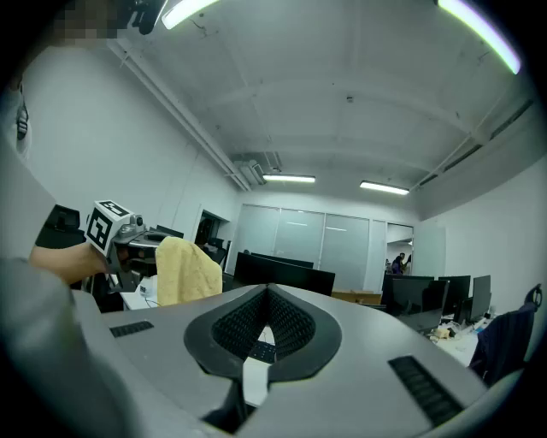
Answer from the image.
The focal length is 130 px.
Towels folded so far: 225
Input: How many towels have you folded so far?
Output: I have folded 225 towels so far.
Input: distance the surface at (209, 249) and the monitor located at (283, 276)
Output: The straight-line distance between the surface at (209, 249) and the monitor located at (283, 276) is 2.0 m.
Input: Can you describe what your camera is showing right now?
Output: A fisheye view of an office with white walls, ceiling lights, several dark monitors, a yellow cloth and a hand holding a device with a black-and-white marker, with gripper jaws in the foreground.
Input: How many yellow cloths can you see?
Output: One.
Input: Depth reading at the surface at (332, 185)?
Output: Seen from the camera, the surface at (332, 185) lies at a depth of 3.3 m.
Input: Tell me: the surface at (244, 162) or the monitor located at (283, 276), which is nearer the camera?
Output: In this photo, of the surface at (244, 162) and the monitor located at (283, 276), the one closer to the camera is the monitor located at (283, 276).
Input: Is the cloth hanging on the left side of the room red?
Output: No, it's yellow.
